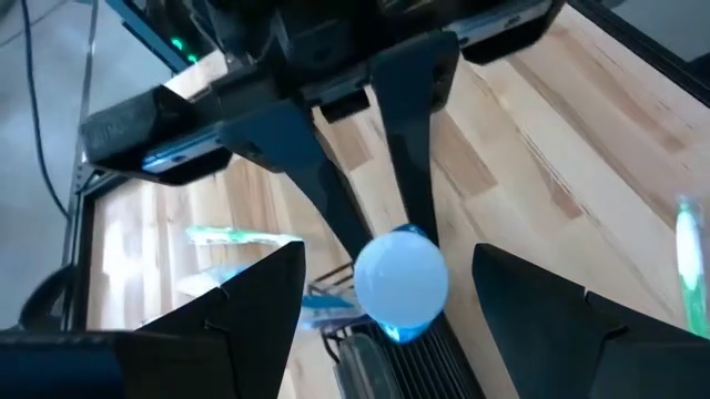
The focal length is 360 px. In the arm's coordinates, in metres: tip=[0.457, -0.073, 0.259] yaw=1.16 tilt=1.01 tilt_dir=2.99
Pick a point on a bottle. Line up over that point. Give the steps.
Bottle: at (402, 279)
Going straight down, the gripper lands at: (480, 380)
Error right in the picture ~ 0.009 m, ignoring height (the point only appears left of the landing spot because of the viewpoint)
Error up in the picture ~ -0.015 m, ignoring height (the point only appears above the landing spot because of the viewpoint)
Picture right, in the arm's axes = (cos(yaw), sin(yaw)) = (cos(1.16), sin(1.16)) = (0.399, 0.917)
Picture up, in the arm's axes = (-sin(yaw), cos(yaw)) = (-0.917, 0.399)
Move = error right * picture right + error up * picture up = 0.009 * (0.399, 0.917) + (-0.015) * (-0.917, 0.399) = (0.017, 0.002) m
Goal = tip + move = (0.457, -0.073) + (0.017, 0.002) = (0.474, -0.071) m
Length of the move = sqrt(0.017**2 + 0.002**2) = 0.017 m
Lined up before the move (within 0.02 m)? 0.017 < 0.02, so yes
